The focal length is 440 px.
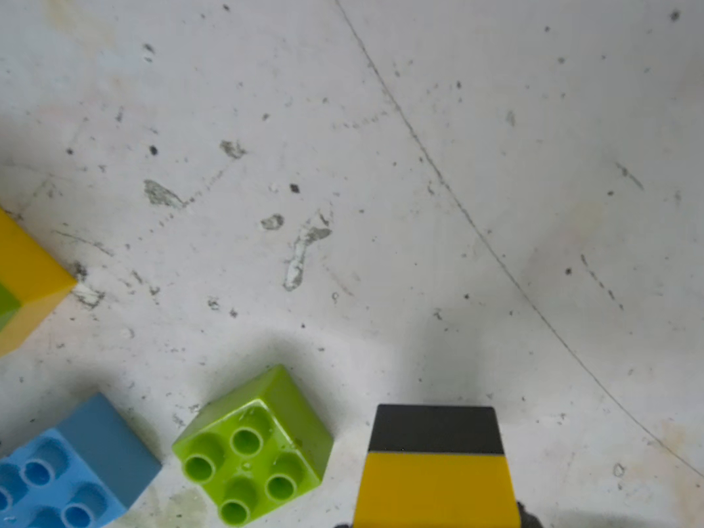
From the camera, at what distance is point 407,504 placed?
3.26 inches

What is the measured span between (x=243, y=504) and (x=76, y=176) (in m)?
0.098

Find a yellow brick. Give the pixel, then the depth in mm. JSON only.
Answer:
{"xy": [435, 494], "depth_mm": 84}

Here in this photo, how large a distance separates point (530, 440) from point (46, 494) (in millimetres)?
148

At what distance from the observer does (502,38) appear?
4.50 inches

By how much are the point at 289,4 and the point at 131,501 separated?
0.140 meters

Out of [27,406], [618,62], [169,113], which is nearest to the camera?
[618,62]

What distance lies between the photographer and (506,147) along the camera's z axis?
120 millimetres

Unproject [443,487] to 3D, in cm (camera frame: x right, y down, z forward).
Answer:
(1.9, 4.3, 8.6)

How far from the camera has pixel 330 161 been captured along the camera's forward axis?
12.9cm

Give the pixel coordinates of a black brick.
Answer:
(435, 429)

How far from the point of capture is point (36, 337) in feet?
0.508

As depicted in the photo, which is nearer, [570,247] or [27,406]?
[570,247]

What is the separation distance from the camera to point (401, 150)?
0.409 feet

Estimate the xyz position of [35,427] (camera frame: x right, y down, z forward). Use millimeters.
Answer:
(-102, 51, 163)

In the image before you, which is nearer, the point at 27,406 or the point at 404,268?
the point at 404,268

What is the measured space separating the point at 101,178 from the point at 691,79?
0.164m

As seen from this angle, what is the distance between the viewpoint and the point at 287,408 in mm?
135

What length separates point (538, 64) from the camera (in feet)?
0.374
